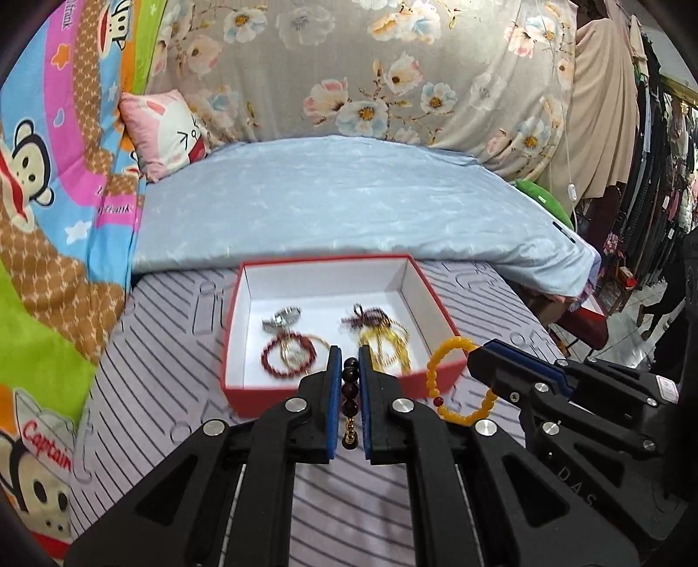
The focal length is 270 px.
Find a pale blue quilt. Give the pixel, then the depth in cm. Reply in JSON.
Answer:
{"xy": [349, 201], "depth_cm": 57.0}

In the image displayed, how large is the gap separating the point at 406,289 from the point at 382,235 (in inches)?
4.82

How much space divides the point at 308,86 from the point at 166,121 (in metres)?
0.550

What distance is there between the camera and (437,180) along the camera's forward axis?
788mm

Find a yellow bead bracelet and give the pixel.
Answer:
(449, 378)

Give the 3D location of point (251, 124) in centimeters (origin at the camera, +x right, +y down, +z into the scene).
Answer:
(-40.4, -65.6, 91.5)

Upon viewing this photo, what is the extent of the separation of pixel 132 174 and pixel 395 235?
27.51 inches

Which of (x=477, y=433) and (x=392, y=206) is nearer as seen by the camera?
(x=477, y=433)

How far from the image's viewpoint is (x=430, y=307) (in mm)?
315

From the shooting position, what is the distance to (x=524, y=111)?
2.690 feet

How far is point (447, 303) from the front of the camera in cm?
38.5

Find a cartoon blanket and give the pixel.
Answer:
[53,175]

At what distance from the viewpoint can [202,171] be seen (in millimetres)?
716

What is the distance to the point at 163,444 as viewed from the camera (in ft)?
0.604

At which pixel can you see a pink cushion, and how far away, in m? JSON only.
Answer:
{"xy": [165, 131], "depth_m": 0.623}

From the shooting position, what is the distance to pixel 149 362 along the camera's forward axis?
0.834 ft

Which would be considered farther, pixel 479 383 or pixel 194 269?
pixel 194 269

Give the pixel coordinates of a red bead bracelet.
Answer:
[286,354]

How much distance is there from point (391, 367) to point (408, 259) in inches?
6.06

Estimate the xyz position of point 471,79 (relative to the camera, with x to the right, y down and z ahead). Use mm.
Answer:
(532, -887, 826)

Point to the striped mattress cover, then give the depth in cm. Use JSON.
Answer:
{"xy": [173, 392], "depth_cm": 23.4}

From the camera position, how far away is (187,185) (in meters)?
0.615

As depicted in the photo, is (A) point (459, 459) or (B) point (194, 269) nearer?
(A) point (459, 459)
